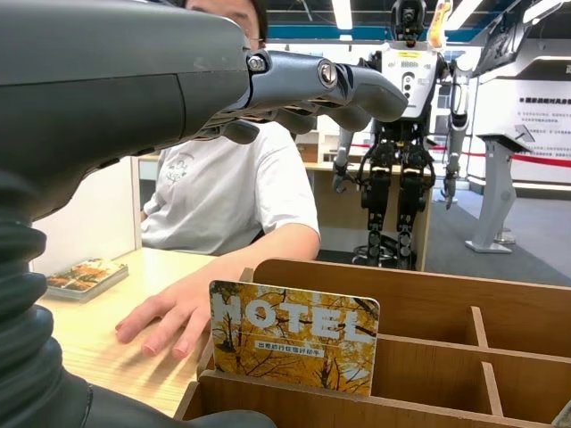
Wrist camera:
(1) How far away from the viewer does the key box at (493, 302) sit? No need to be exact.
Solution: Somewhere near 16 cm.
(2) Checking: how far is the point at (227, 383) from my camera right now? No need to be exact.
Solution: 14 cm from the camera.
(3) What's the distance from my viewpoint to the point at (347, 285)? No need to be exact.
Solution: It's roughly 17 cm from the lens.
(4) Which has more distance from the camera: the point at (369, 325) or the point at (391, 326)?
Solution: The point at (391, 326), it's more distant.
(5) Depth-wise, which is further back, the point at (369, 282) or the point at (443, 401)?
Solution: The point at (369, 282) is the more distant one.
(6) Guess how far the point at (540, 372) is from the lens. No need to be exact.
Solution: It's about 13 cm away.
(7) The key box at (493, 302) is how far from the point at (391, 326)? No need to be exact.
Solution: It's about 4 cm.
(8) Kindly provide the distance between the point at (369, 325) and the point at (227, 383). No need to be exact.
Solution: Roughly 6 cm.
